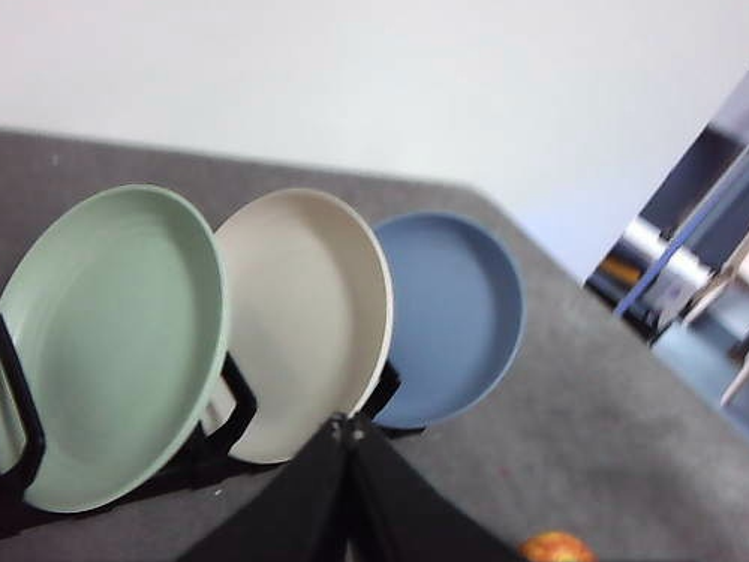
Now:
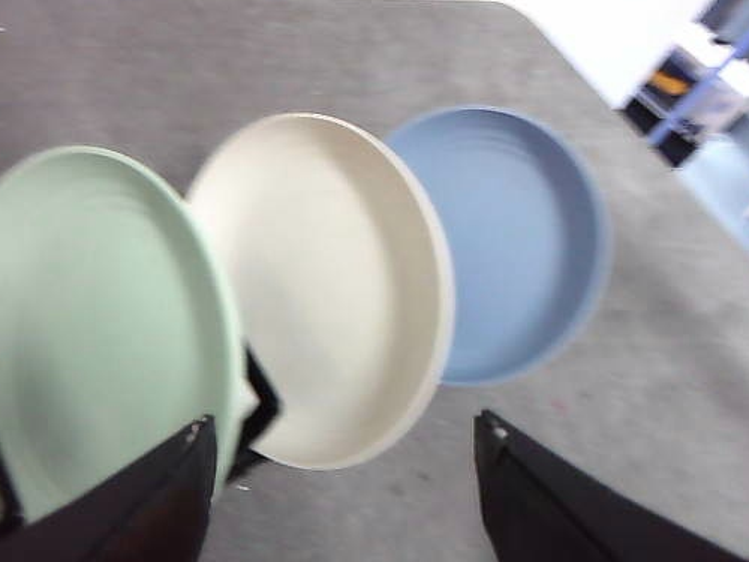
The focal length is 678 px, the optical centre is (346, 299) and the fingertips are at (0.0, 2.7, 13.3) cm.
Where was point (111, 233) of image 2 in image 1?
[141, 256]
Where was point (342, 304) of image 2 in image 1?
[310, 333]
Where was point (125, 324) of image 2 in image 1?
[142, 319]
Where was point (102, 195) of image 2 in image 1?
[139, 226]
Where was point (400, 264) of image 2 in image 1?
[356, 301]
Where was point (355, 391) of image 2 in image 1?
[317, 397]
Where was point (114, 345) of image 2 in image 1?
[131, 336]
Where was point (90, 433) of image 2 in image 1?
[103, 403]
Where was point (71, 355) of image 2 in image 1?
[95, 346]
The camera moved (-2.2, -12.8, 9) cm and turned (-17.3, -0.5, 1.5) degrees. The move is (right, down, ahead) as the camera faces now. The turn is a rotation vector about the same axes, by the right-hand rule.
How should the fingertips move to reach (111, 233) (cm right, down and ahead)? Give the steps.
Same point in image 1: (141, 256)
Lens distortion: small
Without the rotation = (141, 256) rotated by (17.3, 0.5, -1.5) degrees = (130, 46)
Disparity in y = 46 - 233 = -187 px
Pixels from centre = 46 - 299 = -253 px
Depth = (focal length * move down - pixels from centre * move ahead) / disparity = (678 * (-12.8) - (-253) * 9) / (-187) = (-8678.4 - (-2277)) / (-187) = -6401.4 / (-187) = 34.2 cm
Right of the camera = (x - centre x) * depth / focal length = (111 - 346) * 34.2 / 678 = -11.9 cm
Down from the camera = (y - centre y) * depth / focal length = (233 - 299) * 34.2 / 678 = -3.3 cm
Offset = (right, down, depth) - fingertips = (-11.9, -3.3, 34.2) - (0.0, 2.7, 13.3) = (-11.9, -6.0, 20.9) cm
Between the fingers? no
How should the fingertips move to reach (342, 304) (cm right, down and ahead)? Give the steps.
Same point in image 1: (310, 333)
Lens distortion: small
Without the rotation = (310, 333) rotated by (17.3, 0.5, -1.5) degrees = (313, 126)
Disparity in y = 126 - 304 = -178 px
Pixels from centre = 126 - 299 = -173 px
Depth = (focal length * move down - pixels from centre * move ahead) / disparity = (678 * (-12.8) - (-173) * 9) / (-178) = (-8678.4 - (-1557)) / (-178) = -7121.4 / (-178) = 40.0 cm
Right of the camera = (x - centre x) * depth / focal length = (342 - 346) * 40.0 / 678 = -0.2 cm
Down from the camera = (y - centre y) * depth / focal length = (304 - 299) * 40.0 / 678 = 0.3 cm
Offset = (right, down, depth) - fingertips = (-0.2, 0.3, 40.0) - (0.0, 2.7, 13.3) = (-0.2, -2.4, 26.7) cm
Between the fingers? no
